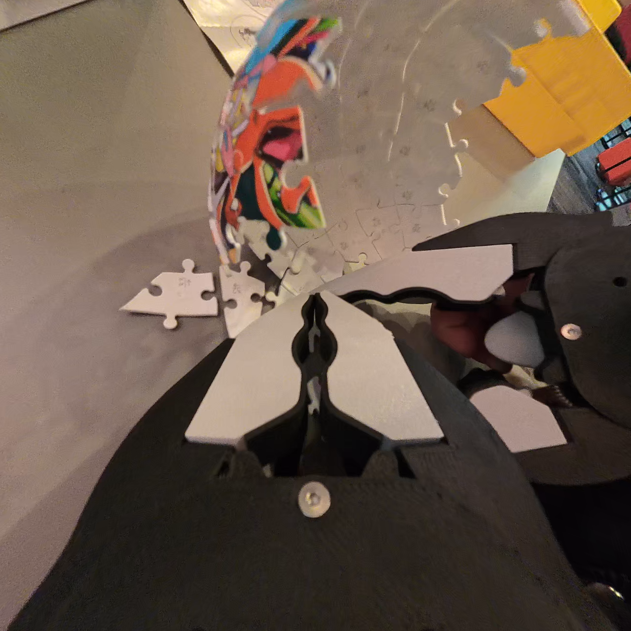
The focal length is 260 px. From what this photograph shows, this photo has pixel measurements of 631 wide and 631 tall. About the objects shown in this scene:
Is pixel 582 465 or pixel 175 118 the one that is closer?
pixel 582 465

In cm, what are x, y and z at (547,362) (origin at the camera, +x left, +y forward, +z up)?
(-9.2, 10.5, -1.9)

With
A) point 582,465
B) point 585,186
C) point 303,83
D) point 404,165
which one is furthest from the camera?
point 585,186

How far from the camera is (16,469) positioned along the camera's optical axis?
3.74 inches

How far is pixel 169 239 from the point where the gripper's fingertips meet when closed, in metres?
0.082

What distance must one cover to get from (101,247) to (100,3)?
0.490 feet

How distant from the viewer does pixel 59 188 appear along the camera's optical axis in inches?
4.76

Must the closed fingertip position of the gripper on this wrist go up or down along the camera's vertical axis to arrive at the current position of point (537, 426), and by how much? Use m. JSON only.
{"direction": "down", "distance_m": 0.053}

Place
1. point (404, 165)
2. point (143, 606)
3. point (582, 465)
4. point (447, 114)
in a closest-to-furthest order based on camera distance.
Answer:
point (143, 606) → point (582, 465) → point (447, 114) → point (404, 165)

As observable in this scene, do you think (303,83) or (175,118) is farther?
(175,118)

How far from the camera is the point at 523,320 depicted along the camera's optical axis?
4.80 inches

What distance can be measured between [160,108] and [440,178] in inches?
6.39

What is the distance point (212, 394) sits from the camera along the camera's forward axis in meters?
0.074

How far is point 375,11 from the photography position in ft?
0.232

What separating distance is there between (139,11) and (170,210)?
13.2cm

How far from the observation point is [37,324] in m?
0.107

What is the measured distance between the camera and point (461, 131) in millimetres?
302

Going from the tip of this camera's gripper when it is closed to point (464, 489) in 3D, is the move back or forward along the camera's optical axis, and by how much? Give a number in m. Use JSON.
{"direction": "back", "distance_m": 0.089}

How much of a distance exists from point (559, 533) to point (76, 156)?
344mm

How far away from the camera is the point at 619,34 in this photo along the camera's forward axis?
1349mm

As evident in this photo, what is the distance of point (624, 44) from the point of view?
4.500 feet

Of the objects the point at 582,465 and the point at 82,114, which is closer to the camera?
the point at 582,465

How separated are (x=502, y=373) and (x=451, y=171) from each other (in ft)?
0.365

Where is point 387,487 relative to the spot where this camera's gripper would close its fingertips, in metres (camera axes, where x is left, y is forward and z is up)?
(-0.013, -0.092, -0.043)

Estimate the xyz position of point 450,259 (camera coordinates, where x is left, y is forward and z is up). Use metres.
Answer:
(-0.062, 0.122, 0.026)

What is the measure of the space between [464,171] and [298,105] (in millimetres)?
290

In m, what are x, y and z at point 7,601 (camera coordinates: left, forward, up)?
(0.102, 0.087, -0.094)
